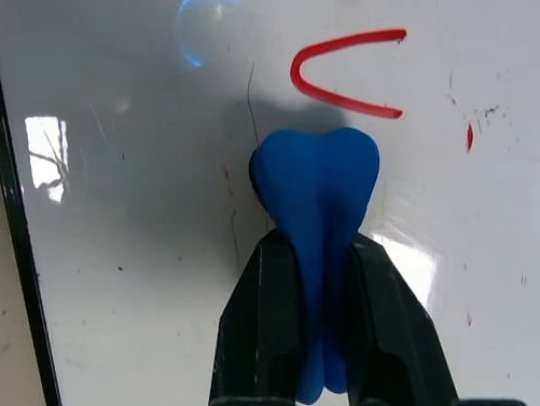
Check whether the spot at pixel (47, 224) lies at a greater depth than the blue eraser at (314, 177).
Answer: yes
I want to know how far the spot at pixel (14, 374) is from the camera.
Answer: That's 13.3 cm.
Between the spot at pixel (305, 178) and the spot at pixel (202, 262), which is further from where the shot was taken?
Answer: The spot at pixel (202, 262) sits farther back.
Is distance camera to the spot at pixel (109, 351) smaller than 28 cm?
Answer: yes
